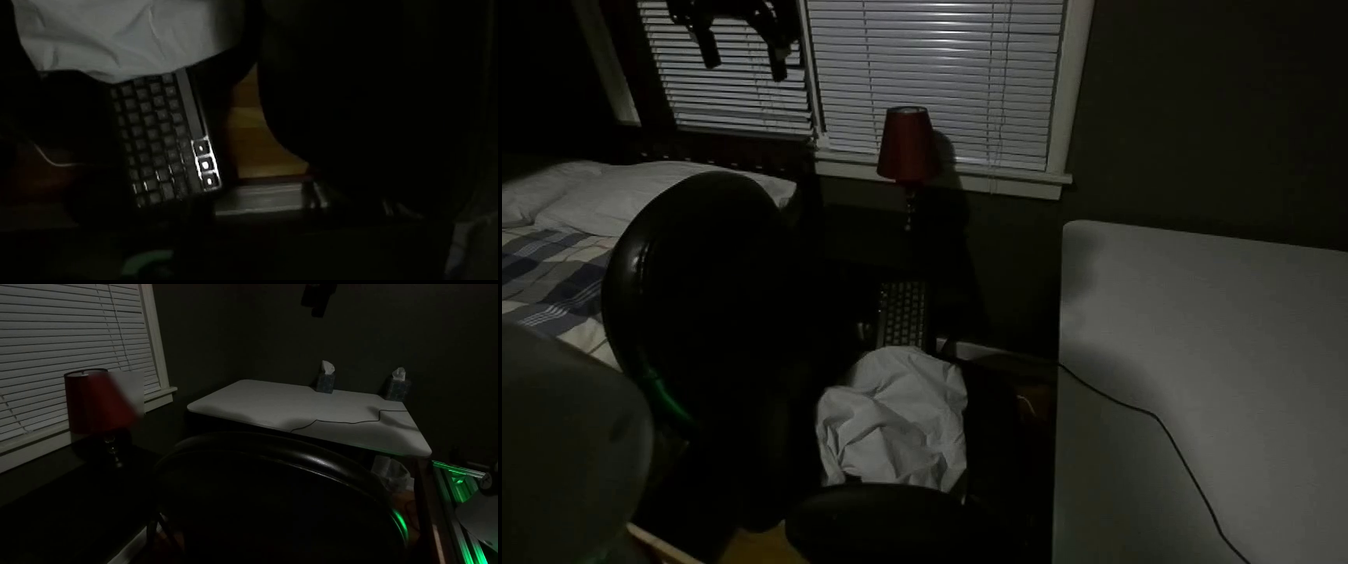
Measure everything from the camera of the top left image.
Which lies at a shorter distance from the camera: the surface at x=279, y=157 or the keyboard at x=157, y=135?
The nearer one is the keyboard at x=157, y=135.

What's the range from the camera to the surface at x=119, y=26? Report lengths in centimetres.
72.1 centimetres, roughly.

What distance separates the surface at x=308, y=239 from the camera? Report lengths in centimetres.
Maybe 84.8 centimetres.

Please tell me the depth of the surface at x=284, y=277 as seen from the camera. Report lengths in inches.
33.2 inches, roughly.

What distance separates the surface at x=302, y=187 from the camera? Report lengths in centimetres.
It's about 148.4 centimetres away.

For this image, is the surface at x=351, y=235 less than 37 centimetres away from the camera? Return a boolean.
False

